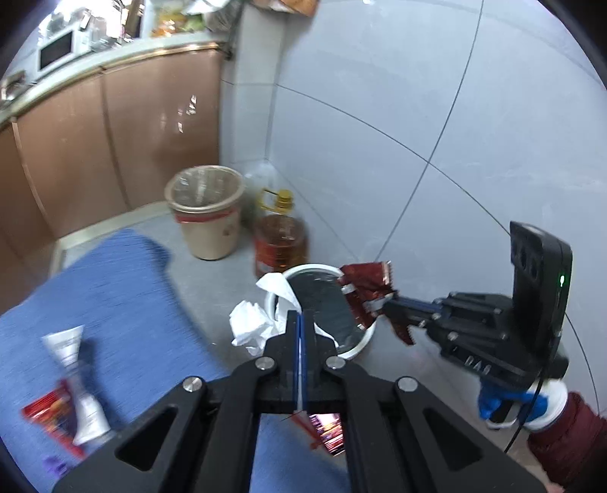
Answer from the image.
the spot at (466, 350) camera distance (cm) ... 12
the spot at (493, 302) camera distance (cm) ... 16
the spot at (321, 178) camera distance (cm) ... 60
